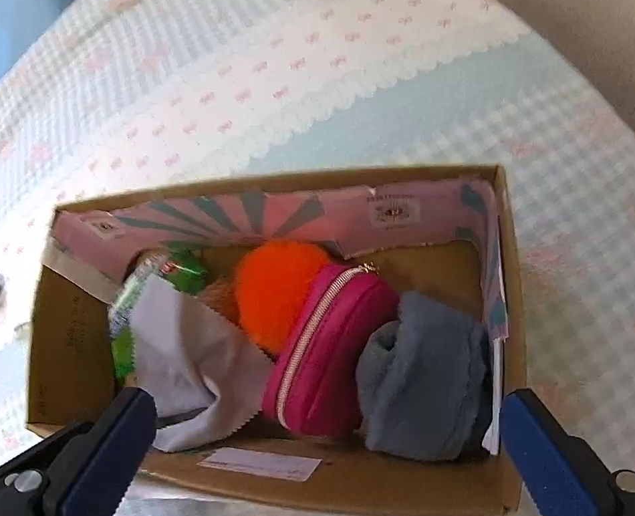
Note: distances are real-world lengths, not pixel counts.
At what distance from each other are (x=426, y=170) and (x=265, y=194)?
89 mm

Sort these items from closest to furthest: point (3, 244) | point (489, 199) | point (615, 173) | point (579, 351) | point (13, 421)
1. point (489, 199)
2. point (579, 351)
3. point (615, 173)
4. point (13, 421)
5. point (3, 244)

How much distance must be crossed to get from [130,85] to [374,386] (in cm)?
44.9

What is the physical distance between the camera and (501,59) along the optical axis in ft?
1.055

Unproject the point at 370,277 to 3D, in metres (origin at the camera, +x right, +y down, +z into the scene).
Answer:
(0.029, 0.011, 0.224)

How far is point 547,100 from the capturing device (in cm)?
29.9

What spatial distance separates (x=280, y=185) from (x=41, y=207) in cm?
38.4

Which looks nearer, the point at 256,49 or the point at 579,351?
the point at 579,351

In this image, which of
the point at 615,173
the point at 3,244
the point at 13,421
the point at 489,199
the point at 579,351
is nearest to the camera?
the point at 489,199

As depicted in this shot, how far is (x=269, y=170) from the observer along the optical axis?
0.339 m

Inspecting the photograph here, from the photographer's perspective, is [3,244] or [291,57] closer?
[291,57]

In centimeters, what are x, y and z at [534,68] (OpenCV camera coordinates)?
(19.9, -17.8, 31.2)

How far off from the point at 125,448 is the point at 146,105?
0.421m

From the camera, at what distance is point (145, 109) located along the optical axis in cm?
41.1

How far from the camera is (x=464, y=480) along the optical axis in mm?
172

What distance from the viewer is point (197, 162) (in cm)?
36.6

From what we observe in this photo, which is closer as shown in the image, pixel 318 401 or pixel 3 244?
pixel 318 401

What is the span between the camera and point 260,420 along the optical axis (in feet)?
0.874

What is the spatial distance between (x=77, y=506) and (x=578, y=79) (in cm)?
43.7

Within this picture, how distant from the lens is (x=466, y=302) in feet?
0.849

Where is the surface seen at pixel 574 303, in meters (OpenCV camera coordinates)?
(0.180, 0.030, 0.245)

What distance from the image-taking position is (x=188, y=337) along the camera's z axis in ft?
0.809

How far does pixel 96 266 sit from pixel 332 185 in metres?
0.216
